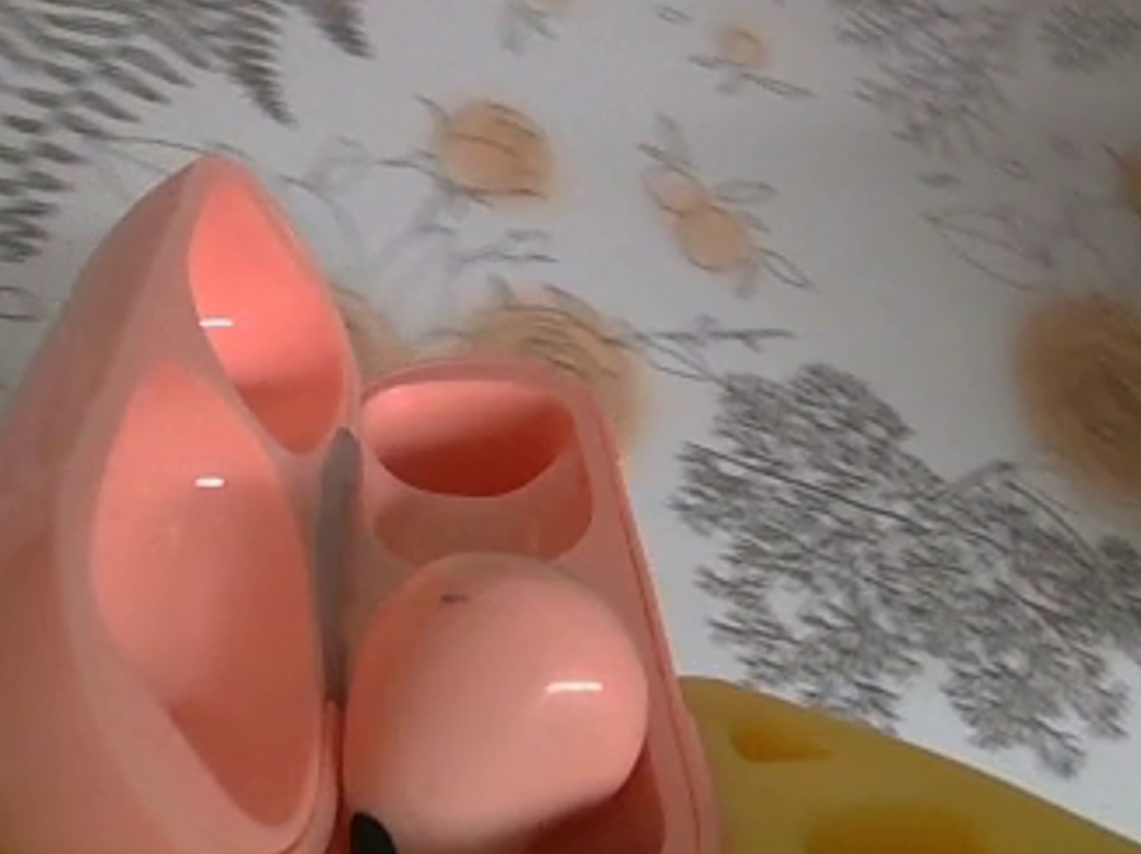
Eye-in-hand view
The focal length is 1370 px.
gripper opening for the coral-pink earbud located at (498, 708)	1.3 centimeters
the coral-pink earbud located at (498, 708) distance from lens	6.2 centimeters
